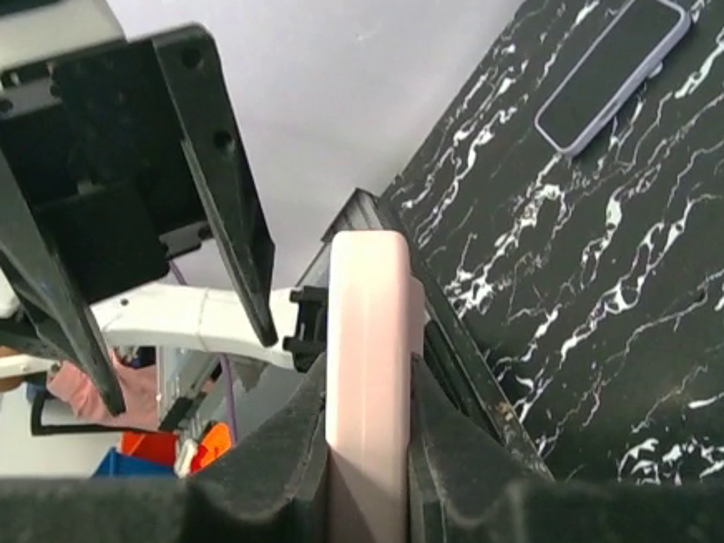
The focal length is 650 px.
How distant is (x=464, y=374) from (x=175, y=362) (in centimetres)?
74.4

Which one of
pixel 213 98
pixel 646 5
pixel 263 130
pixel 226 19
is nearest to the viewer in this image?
pixel 213 98

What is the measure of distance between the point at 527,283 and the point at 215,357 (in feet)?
2.231

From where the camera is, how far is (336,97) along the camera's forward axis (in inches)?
31.93

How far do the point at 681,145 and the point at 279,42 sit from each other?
460 millimetres

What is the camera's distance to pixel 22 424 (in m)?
2.597

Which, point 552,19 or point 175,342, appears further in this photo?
point 552,19

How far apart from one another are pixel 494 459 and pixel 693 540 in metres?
0.056

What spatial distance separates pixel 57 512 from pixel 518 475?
2.40 inches

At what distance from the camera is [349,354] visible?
0.304 feet

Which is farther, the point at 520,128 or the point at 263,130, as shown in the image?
the point at 263,130

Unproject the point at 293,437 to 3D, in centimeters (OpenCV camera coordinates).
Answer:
(-1.0, 2.4, 9.5)

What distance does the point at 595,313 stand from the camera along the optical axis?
512mm

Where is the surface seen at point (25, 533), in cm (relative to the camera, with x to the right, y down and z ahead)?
(-1.7, 1.3, 3.3)

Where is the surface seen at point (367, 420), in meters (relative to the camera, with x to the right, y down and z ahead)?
(0.001, 0.021, 0.091)

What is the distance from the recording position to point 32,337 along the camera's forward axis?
0.552 meters

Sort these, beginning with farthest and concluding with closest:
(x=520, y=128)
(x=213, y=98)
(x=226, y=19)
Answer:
(x=226, y=19) → (x=520, y=128) → (x=213, y=98)

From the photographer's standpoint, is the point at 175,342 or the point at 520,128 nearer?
the point at 175,342

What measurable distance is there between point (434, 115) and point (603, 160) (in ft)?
1.030

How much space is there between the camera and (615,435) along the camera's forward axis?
0.461 m

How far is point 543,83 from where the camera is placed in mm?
660

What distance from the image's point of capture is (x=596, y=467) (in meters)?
0.464

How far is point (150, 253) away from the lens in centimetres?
28.6
